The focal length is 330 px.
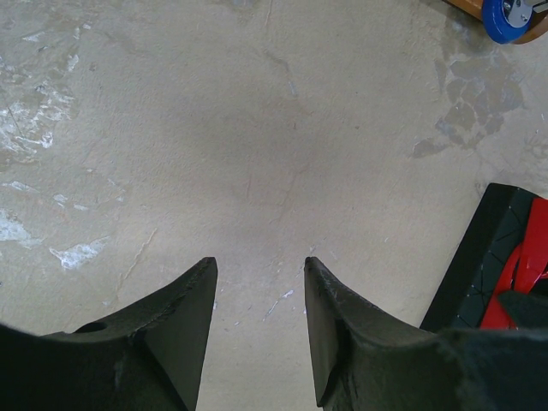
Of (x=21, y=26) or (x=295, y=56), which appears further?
(x=295, y=56)

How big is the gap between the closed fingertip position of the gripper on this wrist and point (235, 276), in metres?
0.081

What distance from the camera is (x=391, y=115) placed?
0.236 m

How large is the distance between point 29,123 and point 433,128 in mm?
259

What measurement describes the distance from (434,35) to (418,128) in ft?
0.211

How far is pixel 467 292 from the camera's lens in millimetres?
266

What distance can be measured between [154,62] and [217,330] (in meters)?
0.173

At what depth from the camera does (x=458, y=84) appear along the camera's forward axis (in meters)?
0.250

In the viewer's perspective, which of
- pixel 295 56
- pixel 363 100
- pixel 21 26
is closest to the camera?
pixel 21 26

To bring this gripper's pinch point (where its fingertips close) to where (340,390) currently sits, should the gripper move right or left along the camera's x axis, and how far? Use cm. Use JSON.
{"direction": "right", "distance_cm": 2.1}

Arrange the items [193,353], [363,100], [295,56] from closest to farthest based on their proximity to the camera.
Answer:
[193,353] < [295,56] < [363,100]

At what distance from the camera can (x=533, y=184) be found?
0.301 m

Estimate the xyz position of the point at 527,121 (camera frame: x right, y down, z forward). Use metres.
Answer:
(0.213, -0.075, 0.282)

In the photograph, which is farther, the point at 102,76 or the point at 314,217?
the point at 314,217

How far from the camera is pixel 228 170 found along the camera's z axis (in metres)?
0.206

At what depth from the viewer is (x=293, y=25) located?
0.200m

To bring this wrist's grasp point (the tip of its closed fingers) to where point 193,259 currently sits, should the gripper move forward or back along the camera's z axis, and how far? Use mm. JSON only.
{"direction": "forward", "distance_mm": 64}

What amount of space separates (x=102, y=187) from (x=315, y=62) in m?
0.148

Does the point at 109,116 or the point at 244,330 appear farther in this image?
the point at 244,330

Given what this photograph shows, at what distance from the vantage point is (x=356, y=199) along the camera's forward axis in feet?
0.794

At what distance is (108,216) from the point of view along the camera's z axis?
0.189m

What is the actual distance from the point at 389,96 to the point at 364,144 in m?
0.037

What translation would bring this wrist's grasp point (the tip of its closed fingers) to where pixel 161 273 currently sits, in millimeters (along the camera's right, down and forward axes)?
(-65, 16, 59)

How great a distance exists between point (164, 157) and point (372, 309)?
0.149 meters

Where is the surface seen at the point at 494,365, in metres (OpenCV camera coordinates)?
(0.020, 0.014, 0.030)

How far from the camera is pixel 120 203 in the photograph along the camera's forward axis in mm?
190

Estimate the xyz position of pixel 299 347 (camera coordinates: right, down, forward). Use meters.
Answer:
(0.016, 0.106, 0.255)
